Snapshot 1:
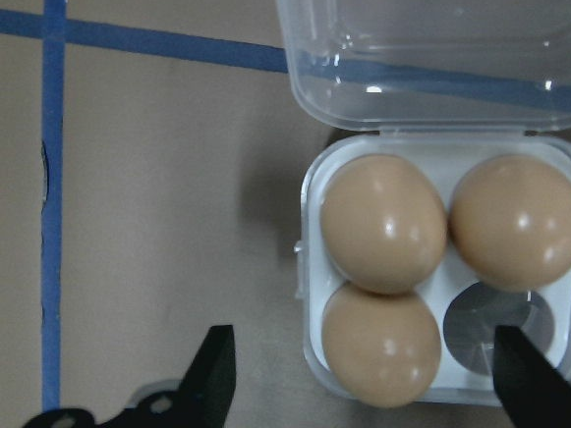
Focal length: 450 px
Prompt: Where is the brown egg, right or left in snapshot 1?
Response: right

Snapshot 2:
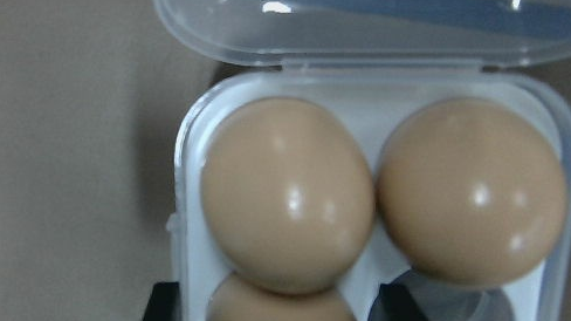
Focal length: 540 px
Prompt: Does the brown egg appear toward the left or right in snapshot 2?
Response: right

